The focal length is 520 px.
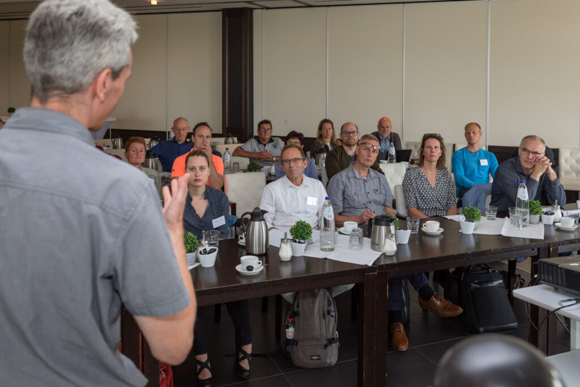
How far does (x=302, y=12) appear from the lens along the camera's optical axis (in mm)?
8930

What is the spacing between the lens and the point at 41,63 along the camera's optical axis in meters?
0.84

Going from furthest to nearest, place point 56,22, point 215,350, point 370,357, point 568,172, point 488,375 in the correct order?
1. point 568,172
2. point 215,350
3. point 370,357
4. point 56,22
5. point 488,375

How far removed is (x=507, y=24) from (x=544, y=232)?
212 inches

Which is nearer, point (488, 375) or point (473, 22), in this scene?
point (488, 375)

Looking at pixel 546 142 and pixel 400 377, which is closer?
pixel 400 377

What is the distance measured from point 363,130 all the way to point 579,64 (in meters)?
3.27

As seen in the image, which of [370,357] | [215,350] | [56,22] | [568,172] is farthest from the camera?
[568,172]

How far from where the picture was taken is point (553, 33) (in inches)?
290

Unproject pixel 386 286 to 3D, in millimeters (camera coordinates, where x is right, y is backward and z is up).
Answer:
(483, -2588, -465)

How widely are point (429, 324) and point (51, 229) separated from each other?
10.7 feet

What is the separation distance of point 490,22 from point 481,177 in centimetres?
295

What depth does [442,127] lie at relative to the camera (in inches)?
324

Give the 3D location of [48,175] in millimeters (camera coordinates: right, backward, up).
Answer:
(-379, -813, 28)

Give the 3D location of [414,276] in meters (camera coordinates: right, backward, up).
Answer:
(0.90, -3.74, -0.60)

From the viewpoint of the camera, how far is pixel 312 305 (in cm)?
298

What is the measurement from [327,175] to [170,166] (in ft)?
6.35

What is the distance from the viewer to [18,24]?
11.4 metres

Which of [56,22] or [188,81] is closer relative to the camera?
[56,22]

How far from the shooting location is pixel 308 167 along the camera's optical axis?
5.53 meters

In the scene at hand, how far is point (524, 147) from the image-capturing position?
4.04 m

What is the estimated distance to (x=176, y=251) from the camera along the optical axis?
991 millimetres

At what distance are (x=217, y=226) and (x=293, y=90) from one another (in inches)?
247
